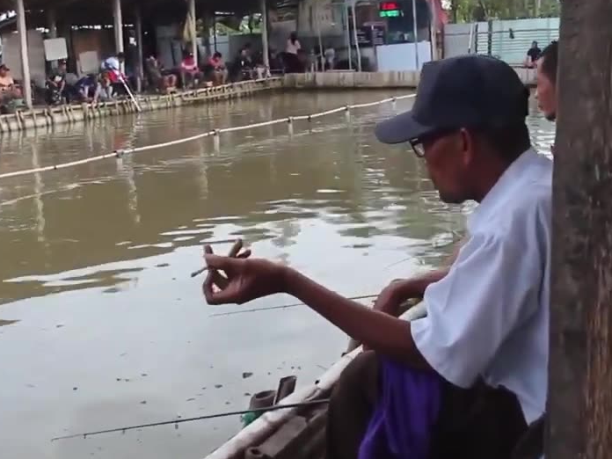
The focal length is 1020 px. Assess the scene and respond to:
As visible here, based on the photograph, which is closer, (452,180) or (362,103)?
(452,180)

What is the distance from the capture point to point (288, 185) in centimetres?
1088

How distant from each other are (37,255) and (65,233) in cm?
82

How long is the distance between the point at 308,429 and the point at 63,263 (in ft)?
15.3

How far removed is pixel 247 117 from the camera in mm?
19509

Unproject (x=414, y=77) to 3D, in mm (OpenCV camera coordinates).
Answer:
(2627, -3671, 24793)

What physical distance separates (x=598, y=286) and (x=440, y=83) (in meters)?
0.61

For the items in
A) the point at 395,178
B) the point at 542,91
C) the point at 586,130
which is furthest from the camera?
the point at 395,178

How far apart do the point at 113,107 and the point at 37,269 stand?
1388 cm

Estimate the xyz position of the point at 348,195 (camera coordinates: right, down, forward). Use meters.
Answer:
(0.42, -0.34, 10.13)

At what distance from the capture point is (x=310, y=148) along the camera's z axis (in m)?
14.1

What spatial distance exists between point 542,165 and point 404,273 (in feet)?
16.0

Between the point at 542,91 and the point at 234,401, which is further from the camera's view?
the point at 234,401

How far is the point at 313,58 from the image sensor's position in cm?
2822

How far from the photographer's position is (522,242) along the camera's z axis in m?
1.71

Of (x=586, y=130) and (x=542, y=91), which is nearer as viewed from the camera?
(x=586, y=130)

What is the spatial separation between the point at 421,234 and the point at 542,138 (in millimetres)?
6461

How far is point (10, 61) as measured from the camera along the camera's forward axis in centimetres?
2624

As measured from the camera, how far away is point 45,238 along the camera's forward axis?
840 cm

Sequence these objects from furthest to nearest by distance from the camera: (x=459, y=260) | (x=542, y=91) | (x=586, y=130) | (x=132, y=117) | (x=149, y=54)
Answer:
(x=149, y=54) > (x=132, y=117) > (x=542, y=91) > (x=459, y=260) > (x=586, y=130)

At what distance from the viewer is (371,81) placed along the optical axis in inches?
997

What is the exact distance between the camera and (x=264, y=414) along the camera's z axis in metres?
3.32

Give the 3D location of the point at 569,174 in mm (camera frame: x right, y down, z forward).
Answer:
(357, -74, 1392)
